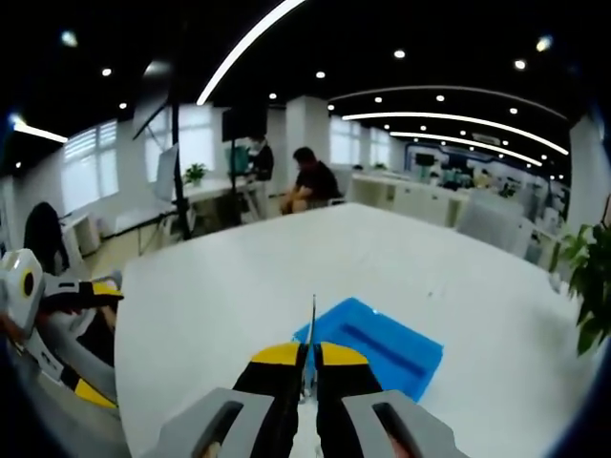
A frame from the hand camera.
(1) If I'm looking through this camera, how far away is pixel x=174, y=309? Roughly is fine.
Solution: 33 cm
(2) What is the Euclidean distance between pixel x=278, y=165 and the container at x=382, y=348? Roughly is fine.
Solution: 461 cm
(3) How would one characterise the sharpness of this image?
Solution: Soft and somewhat blurry.
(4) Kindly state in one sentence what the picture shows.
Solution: The picture shows a wide-angle view of a gripper holding a thin object near a blue tray on a white table in an office.
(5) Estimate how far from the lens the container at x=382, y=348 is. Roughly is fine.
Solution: 26 cm
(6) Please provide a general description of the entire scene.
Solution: A gripper with black and yellow fingers holds a slender, pointed object over a white table, close to a shallow blue tray. Behind the table is an office with desks, plants, a seated person in dark clothing and bright windows. A second gripper-like device with similar colours is visible on the left.
